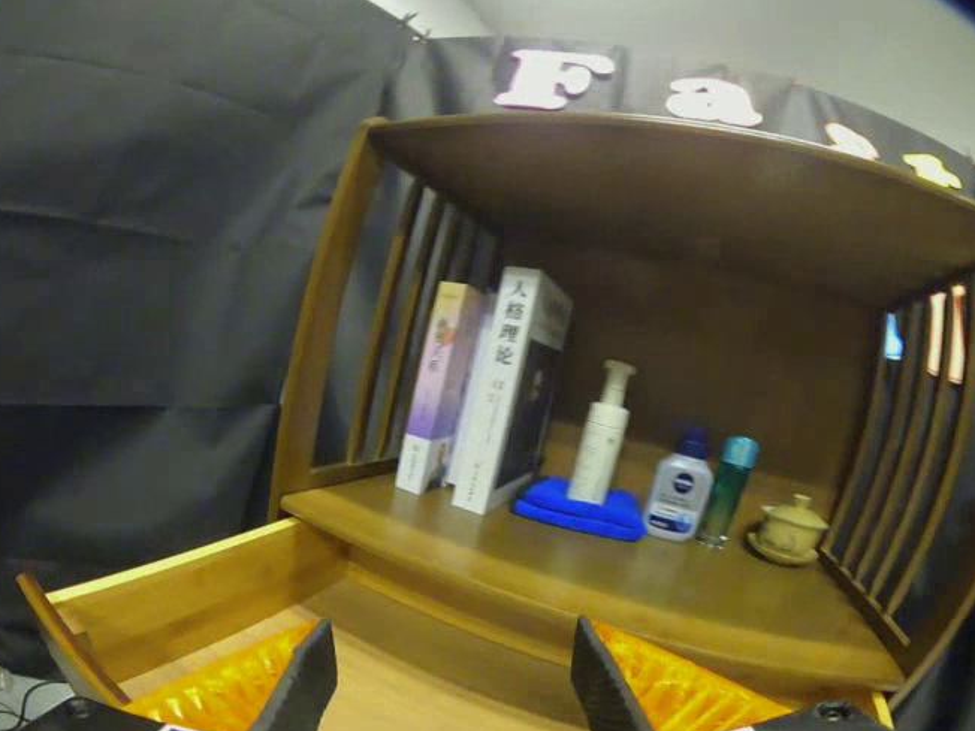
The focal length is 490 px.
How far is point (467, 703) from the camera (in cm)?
32.9
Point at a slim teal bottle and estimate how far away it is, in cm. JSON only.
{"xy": [737, 450], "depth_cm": 45.9}
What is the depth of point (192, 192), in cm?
71.3
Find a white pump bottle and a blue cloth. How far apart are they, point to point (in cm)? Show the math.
White pump bottle: pixel (606, 425), depth ≈ 51.8 cm
Blue cloth: pixel (612, 517), depth ≈ 46.5 cm
Gap in the image plane ≈ 10.7 cm
Depth gap = 51.8 - 46.5 = 5.3 cm
Straight-line distance = sqrt(gap in the image plane^2 + depth gap^2) = sqrt(10.7^2 + 5.3^2) = 11.9 cm
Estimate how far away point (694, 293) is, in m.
0.565
